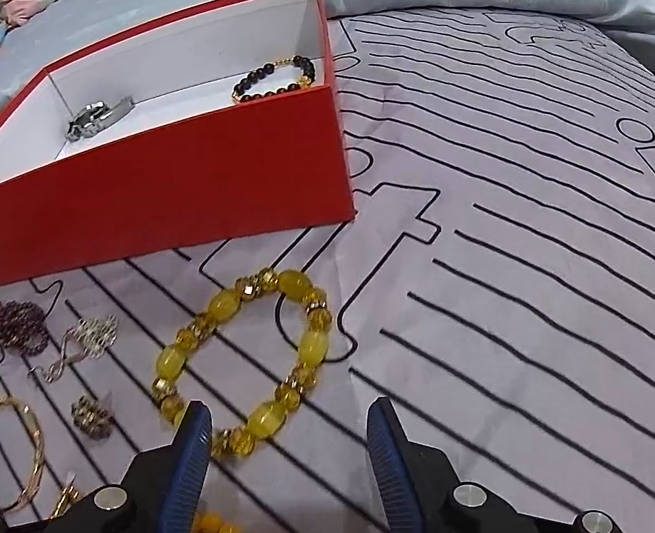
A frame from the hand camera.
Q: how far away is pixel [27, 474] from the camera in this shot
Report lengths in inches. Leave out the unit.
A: 5.6
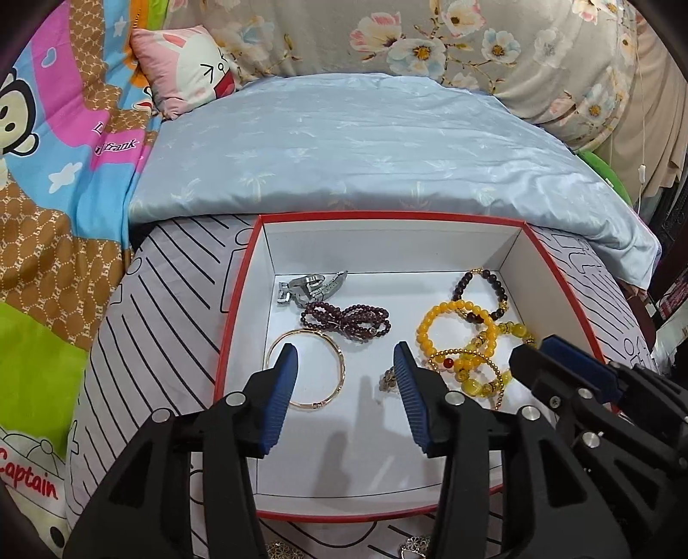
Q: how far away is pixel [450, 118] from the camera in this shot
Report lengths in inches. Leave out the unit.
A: 20.7
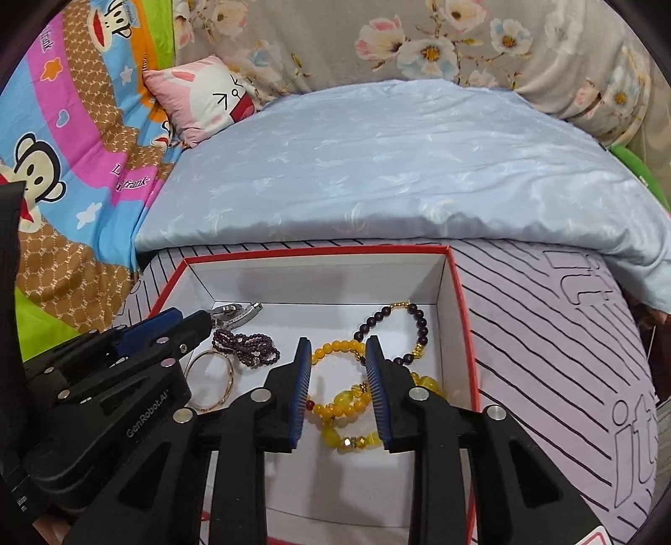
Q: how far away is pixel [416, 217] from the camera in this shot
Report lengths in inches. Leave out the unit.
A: 9.7
